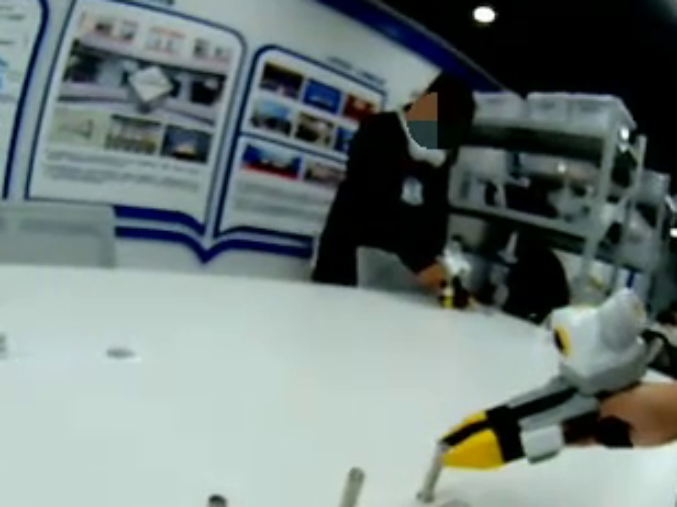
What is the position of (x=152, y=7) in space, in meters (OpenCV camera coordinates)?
(-0.880, -1.255, 1.943)

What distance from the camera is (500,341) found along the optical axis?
1.197 metres

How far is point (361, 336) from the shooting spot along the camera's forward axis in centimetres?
90.1

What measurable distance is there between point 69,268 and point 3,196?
3.807 ft

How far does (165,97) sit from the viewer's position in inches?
82.53

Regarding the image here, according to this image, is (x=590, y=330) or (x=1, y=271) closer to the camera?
(x=590, y=330)

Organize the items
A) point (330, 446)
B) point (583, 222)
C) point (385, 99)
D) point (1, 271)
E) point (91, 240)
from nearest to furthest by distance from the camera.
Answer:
point (330, 446) → point (1, 271) → point (91, 240) → point (583, 222) → point (385, 99)

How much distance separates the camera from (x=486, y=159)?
3441 mm

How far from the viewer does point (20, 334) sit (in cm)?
51.4

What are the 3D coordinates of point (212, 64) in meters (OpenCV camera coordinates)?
(-0.629, -0.994, 2.204)

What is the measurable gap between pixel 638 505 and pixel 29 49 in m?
2.452

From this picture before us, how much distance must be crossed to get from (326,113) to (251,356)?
2266 mm

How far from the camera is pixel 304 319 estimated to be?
94.5 cm

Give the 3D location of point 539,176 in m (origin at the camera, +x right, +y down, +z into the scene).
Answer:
(1.561, -0.654, 3.403)

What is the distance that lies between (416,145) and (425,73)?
6.105 feet

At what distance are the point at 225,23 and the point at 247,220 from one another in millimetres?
1100

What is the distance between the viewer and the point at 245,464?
36.3cm

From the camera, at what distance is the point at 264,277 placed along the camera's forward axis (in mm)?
2651

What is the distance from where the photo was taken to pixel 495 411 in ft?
1.209

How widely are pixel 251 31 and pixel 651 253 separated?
3052mm

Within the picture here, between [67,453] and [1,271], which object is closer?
[67,453]

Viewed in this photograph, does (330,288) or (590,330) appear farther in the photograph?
(330,288)

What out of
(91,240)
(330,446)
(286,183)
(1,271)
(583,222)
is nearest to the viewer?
(330,446)
